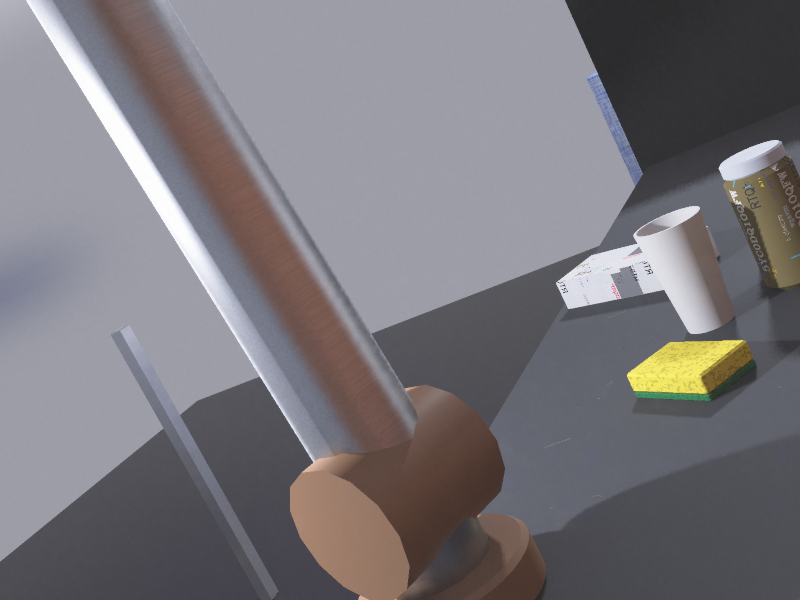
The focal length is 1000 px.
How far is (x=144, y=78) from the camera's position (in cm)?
60.6

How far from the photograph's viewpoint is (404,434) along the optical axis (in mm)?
639

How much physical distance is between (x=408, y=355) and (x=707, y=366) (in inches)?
181.21

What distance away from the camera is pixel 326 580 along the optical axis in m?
3.12

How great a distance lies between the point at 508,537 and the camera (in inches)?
26.44

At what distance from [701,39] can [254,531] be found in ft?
8.86

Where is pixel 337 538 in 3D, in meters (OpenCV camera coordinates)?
(-0.040, 0.154, 0.643)

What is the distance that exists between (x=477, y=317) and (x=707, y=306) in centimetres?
452.2

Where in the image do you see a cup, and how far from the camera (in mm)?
(687, 268), 942 mm

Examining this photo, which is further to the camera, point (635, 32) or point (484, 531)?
point (635, 32)

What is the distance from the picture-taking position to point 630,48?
1.92 meters

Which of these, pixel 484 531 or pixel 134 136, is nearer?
pixel 134 136

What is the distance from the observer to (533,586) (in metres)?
0.65

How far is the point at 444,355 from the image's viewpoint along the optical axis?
5038mm

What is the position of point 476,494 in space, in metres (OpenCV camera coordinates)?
(0.050, 0.128, 0.655)

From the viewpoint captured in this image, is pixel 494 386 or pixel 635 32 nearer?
pixel 635 32

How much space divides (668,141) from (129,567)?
10.375 ft

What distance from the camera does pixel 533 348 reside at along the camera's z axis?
4412mm
